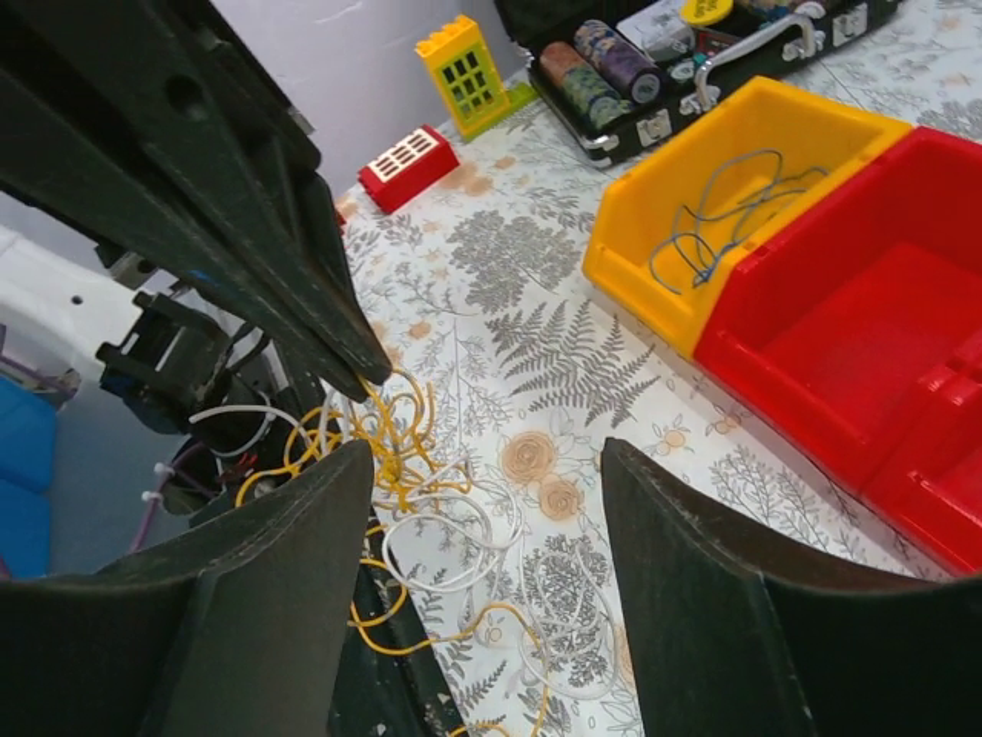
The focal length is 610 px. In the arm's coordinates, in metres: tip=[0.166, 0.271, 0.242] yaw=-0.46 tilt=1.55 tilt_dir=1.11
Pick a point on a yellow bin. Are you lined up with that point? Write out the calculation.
Yellow bin: pixel (728, 149)
Where the gripper would land if lowered vertically: (655, 665)
Offset right in the picture ~ 0.119 m
Offset up in the picture ~ 0.325 m
Picture right, in the arm's axes = (cos(yaw), sin(yaw)) = (cos(-0.46), sin(-0.46)) = (0.896, -0.444)
Picture up, in the arm's axes = (-sin(yaw), cos(yaw)) = (0.444, 0.896)
Move = offset right * picture right + offset up * picture up = 0.119 * (0.896, -0.444) + 0.325 * (0.444, 0.896) = (0.251, 0.238) m
Target = tip + move = (0.166, 0.271) + (0.251, 0.238) = (0.417, 0.509) m
Length of the move = sqrt(0.251**2 + 0.238**2) = 0.346 m
Lined up (within 0.02 m)? 0.346 >= 0.02, so no
